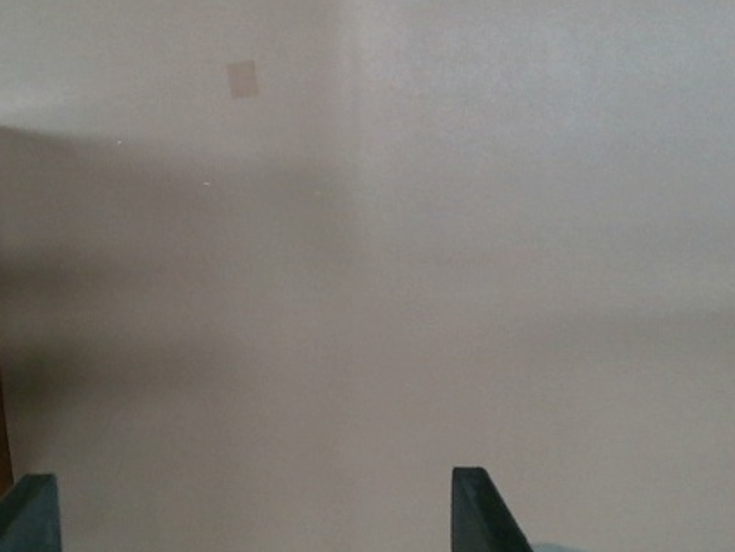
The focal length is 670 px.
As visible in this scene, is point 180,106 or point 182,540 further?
point 182,540

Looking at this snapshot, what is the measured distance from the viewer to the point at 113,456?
0.60 metres

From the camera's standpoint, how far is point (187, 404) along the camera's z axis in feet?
1.98

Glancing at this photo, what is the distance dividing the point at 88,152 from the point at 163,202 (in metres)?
0.07

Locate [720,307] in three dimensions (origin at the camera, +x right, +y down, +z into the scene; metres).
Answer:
(0.326, 0.028, 0.658)

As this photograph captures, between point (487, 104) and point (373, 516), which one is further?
point (373, 516)

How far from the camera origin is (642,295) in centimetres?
64.4

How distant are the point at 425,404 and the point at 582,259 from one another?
195 mm

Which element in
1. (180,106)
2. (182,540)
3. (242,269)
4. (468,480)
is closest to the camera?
(468,480)

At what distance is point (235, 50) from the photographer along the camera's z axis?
1.786 ft

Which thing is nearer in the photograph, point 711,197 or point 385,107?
point 385,107

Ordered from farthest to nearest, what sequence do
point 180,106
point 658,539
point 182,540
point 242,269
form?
point 658,539, point 182,540, point 242,269, point 180,106

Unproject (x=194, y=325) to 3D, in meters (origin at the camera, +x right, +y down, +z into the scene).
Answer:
(-0.155, 0.044, 0.589)

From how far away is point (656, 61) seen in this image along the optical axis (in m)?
0.60

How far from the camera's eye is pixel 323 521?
64.7cm

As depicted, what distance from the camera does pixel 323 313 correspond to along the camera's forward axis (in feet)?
1.98

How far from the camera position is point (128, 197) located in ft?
1.83

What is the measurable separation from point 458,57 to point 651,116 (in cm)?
18.2

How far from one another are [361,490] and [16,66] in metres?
0.49

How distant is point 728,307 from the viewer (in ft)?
2.16

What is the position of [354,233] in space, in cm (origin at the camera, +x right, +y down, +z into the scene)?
(-1.3, -3.8, 59.2)

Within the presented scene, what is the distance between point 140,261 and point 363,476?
0.29 meters

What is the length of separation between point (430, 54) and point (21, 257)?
395 millimetres
